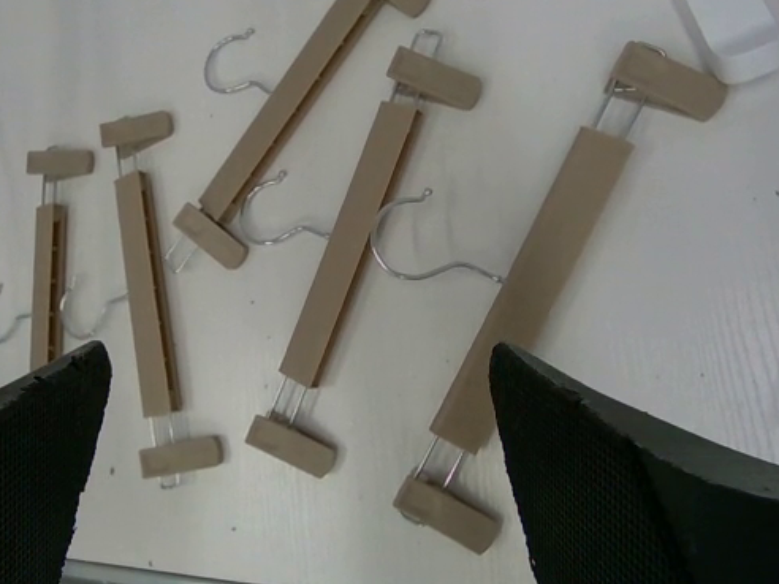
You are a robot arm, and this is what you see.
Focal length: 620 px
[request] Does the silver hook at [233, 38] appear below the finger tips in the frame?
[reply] no
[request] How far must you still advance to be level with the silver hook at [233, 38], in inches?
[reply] ~14.0 inches
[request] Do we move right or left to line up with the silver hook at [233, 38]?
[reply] left
